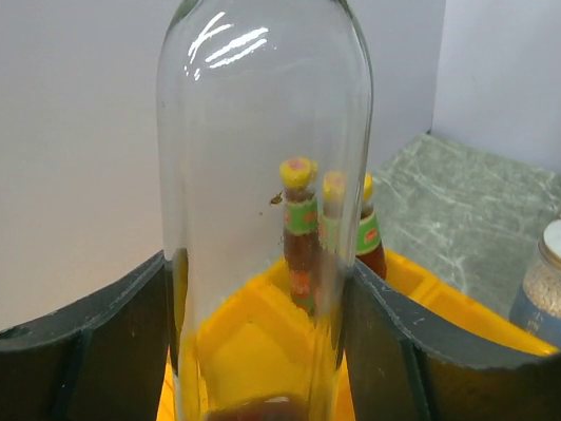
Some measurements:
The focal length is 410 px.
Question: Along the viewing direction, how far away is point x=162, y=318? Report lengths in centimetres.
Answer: 11.6cm.

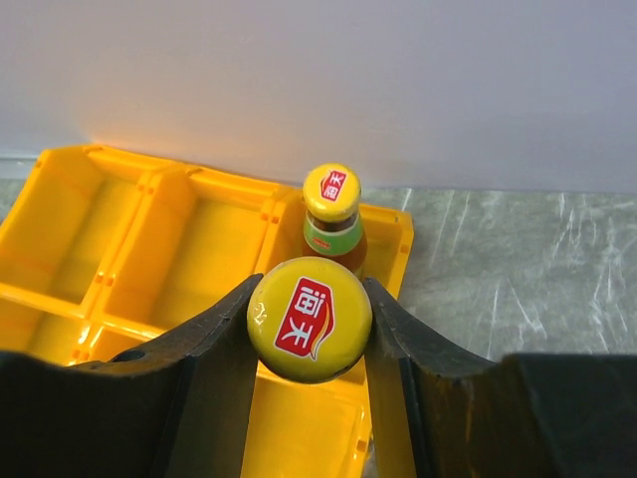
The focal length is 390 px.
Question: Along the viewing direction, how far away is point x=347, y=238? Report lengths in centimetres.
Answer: 25.6cm.

